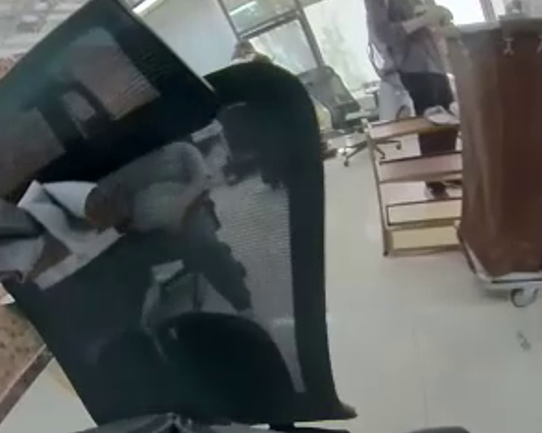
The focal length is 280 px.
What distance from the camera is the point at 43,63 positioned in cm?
20.5

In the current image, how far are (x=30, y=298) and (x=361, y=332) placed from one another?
3.771ft

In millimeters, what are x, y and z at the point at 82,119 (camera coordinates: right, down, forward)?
(-174, -105, 230)

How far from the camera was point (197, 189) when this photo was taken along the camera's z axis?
282mm

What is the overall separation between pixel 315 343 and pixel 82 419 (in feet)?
4.53

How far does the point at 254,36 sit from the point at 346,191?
2.44 metres

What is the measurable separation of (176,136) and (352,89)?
3.58 metres

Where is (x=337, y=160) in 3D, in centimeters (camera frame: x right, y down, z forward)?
(66.7, -56.2, 294.0)

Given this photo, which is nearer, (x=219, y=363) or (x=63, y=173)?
(x=63, y=173)

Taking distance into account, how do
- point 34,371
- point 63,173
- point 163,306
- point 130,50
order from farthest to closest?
point 34,371, point 163,306, point 63,173, point 130,50

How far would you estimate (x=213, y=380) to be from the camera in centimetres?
33.4

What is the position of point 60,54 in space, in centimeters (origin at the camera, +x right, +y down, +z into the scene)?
(-18.1, -16.7, 20.4)

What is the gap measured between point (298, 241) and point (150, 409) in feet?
1.12

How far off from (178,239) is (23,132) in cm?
21.2

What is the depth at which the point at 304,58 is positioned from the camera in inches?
137.37

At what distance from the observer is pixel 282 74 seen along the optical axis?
26.6 cm

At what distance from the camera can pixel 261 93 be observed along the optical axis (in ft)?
0.88

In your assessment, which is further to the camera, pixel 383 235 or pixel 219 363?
pixel 383 235

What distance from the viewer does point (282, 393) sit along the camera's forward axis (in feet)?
1.11

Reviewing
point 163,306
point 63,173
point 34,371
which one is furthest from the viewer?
point 34,371

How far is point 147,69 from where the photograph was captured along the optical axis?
0.21 metres

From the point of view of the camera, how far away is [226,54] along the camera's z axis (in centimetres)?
328.5

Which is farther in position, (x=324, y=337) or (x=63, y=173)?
(x=324, y=337)
